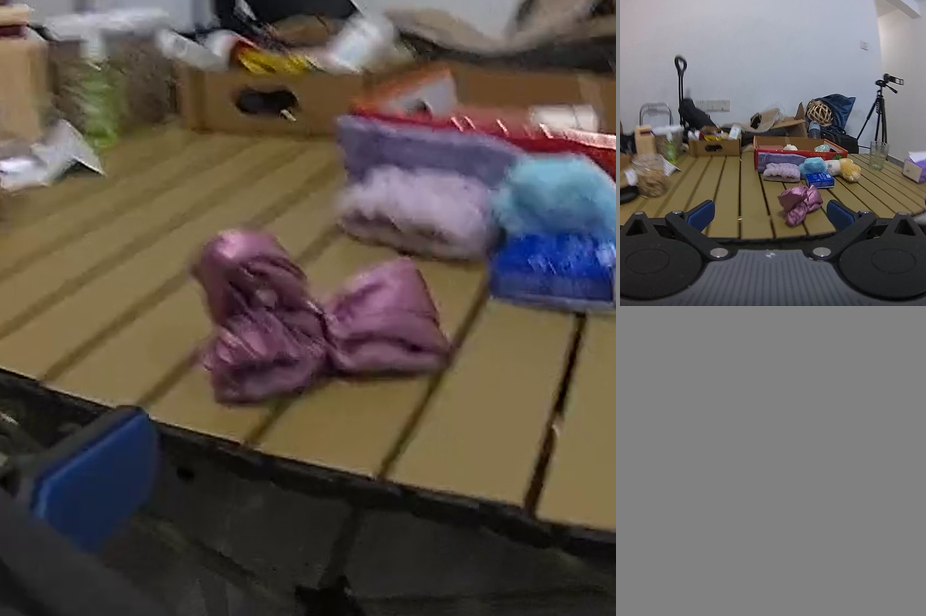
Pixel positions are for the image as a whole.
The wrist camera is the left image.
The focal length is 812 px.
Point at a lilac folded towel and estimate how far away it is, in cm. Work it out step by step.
Pixel: (411, 207)
Endpoints: (338, 200), (495, 223)
Span in the image = sqrt((495 - 338)^2 + (223 - 200)^2) = 159 px
Real span: about 10.6 cm
Depth = focal length * real span / span in the image = 812 * 10.6 / 159 = 54.1 cm
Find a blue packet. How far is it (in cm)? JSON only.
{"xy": [562, 269], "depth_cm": 44.5}
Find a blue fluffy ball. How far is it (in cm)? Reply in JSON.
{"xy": [562, 195], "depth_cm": 47.1}
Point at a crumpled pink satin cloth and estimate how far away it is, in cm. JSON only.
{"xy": [316, 316], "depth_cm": 36.0}
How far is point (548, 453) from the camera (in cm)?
32.7
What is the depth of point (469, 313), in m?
0.447
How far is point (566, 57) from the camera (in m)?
0.808
